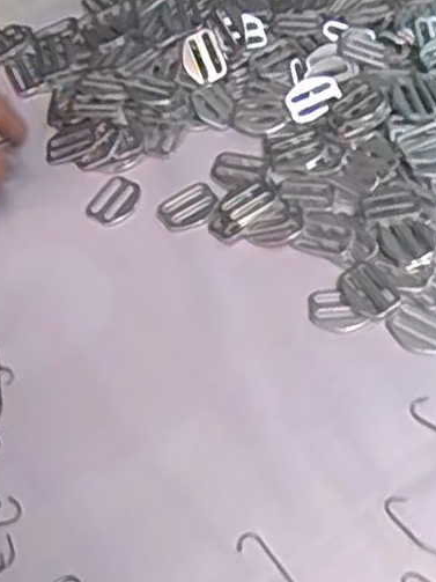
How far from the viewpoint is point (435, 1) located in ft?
1.686

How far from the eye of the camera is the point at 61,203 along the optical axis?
466mm

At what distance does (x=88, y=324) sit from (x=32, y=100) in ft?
0.535

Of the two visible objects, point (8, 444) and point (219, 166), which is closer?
point (8, 444)

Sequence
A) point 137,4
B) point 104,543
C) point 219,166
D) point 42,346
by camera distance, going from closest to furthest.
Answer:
point 104,543
point 42,346
point 219,166
point 137,4

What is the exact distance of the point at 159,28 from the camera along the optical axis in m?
0.506

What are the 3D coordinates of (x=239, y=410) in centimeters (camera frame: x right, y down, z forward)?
(1.1, 5.7, 39.2)

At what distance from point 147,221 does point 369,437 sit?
0.556 feet

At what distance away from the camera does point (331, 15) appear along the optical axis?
51.3 cm

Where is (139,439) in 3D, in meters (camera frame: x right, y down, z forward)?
(-0.037, 0.070, 0.385)

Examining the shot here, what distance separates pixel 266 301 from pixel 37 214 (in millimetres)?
141

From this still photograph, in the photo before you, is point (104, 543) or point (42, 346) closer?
point (104, 543)

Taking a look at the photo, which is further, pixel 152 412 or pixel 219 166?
pixel 219 166

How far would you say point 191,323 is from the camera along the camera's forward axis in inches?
16.60

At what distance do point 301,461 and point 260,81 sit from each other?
0.238 meters

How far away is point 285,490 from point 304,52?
0.272m

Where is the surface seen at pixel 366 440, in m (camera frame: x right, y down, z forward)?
(0.069, 0.069, 0.380)

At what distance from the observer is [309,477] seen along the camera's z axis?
372mm

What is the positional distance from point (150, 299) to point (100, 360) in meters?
0.044

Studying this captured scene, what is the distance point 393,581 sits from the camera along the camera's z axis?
1.131 ft

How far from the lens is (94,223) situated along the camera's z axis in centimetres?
45.7

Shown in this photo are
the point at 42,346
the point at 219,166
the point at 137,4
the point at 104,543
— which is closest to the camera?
the point at 104,543

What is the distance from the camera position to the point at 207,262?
1.447ft
